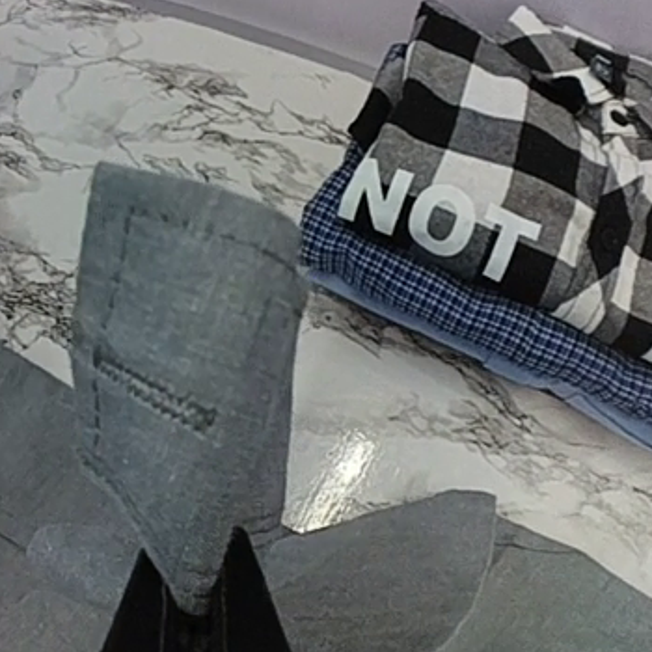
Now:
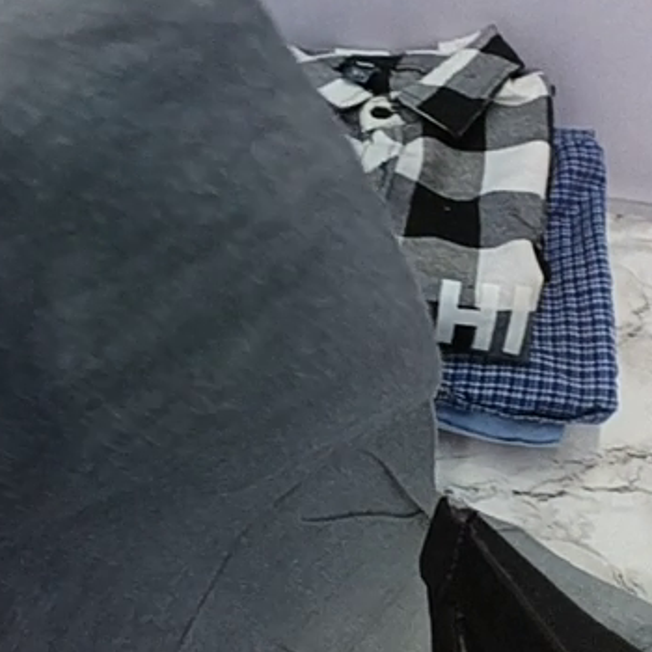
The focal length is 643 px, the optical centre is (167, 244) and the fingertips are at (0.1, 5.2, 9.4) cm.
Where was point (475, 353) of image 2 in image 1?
out of view
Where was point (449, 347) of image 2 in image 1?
[649, 364]
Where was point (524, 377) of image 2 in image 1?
out of view
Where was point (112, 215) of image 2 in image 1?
out of view
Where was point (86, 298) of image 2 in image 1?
out of view
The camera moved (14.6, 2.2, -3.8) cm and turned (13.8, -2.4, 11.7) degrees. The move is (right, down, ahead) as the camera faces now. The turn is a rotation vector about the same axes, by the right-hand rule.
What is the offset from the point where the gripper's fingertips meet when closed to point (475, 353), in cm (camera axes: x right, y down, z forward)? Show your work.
Match in image 1: out of view, so can't triangulate
Depth by eye ≈ 27.3 cm
Right of the camera ≈ 14.4 cm
Down from the camera ≈ 5.1 cm
Offset = (right, down, depth) - fingertips = (14.4, 5.1, 27.3) - (0.1, 5.2, 9.4) = (14.3, -0.1, 17.9) cm
Would the fingertips close on that exact spot? no
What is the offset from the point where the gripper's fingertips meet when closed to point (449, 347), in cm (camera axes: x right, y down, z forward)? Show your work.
Match in image 1: (649, 364)
Lens distortion: too large to triangulate
Depth by eye ≈ 27.7 cm
Right of the camera ≈ 13.1 cm
Down from the camera ≈ 4.8 cm
Offset = (right, down, depth) - fingertips = (13.1, 4.8, 27.7) - (0.1, 5.2, 9.4) = (13.0, -0.4, 18.3) cm
Would the fingertips close on that exact spot? no
